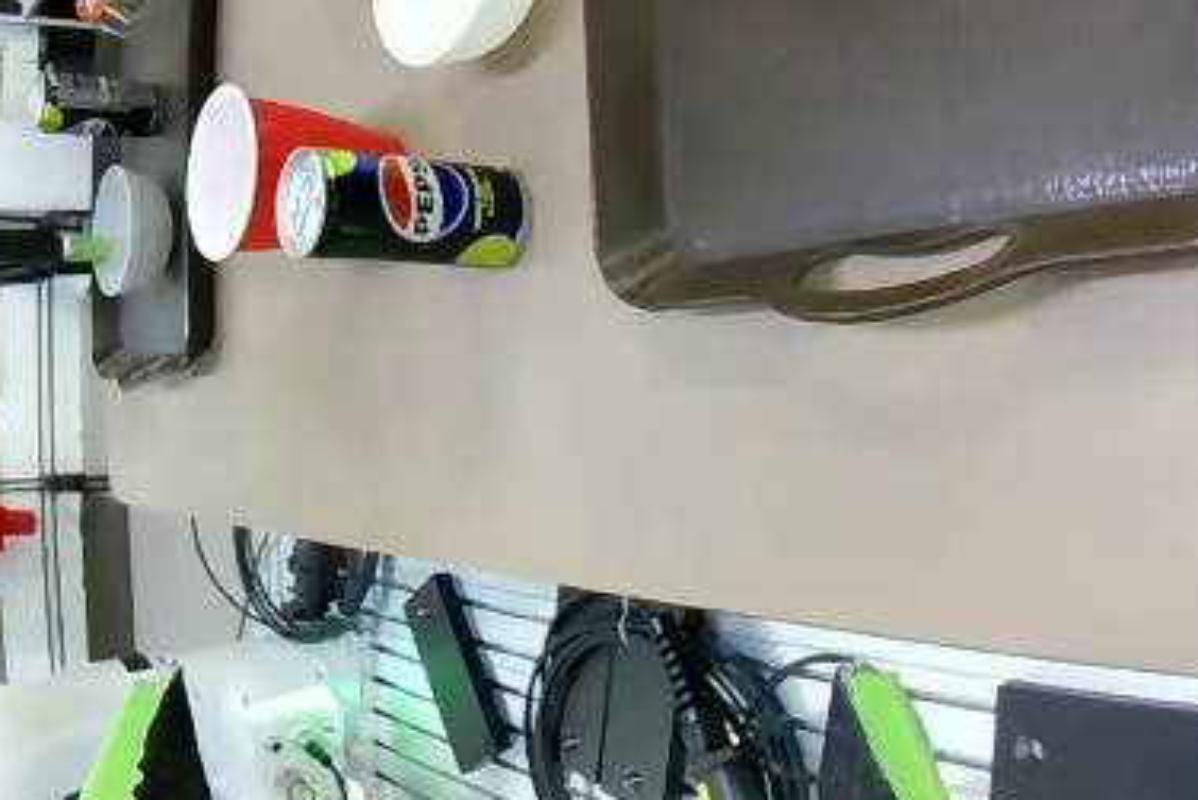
**Question:** how long the can at pixel 342,202 in real life
[centimeters] No need to be exact.
**Answer:** 12 cm

**Question:** I'm curious how wide the can at pixel 342,202 is. [centimeters] No need to be exact.
**Answer:** 5 cm

**Question:** Report the depth value at the can at pixel 342,202. [centimeters] No need to be exact.
**Answer:** 51 cm

